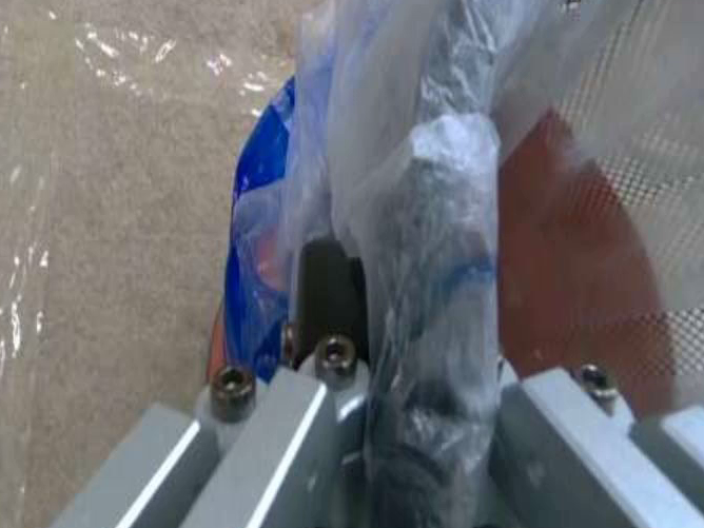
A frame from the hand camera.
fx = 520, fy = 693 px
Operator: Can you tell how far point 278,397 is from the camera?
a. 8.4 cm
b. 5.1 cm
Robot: a
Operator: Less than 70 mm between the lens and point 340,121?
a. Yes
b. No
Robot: b
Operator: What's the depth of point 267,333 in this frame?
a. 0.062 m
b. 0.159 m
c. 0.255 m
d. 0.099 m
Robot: b
